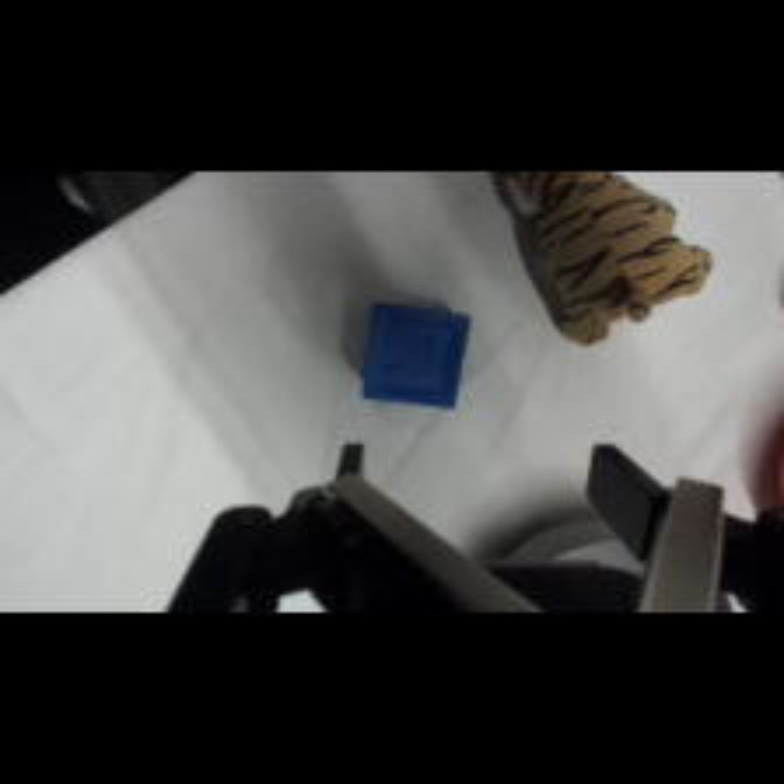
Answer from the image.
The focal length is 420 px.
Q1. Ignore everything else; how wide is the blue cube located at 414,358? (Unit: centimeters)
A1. 5.7

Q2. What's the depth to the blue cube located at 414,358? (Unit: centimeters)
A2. 24.7

